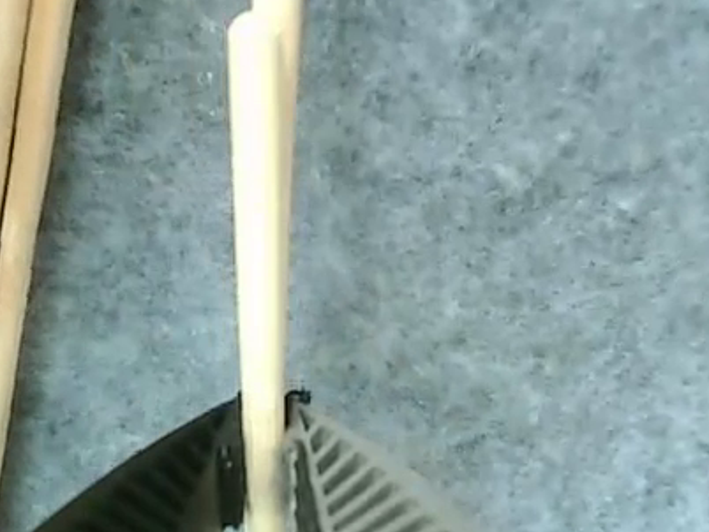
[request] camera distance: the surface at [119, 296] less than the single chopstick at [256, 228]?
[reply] no
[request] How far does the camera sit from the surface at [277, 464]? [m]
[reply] 0.125 meters
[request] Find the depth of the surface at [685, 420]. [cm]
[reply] 15.8 centimeters
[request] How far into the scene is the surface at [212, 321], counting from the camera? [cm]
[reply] 13.7 centimeters
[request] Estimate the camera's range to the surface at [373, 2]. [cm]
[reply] 11.6 centimeters
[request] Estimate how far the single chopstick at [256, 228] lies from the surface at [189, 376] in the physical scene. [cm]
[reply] 4.5 centimeters
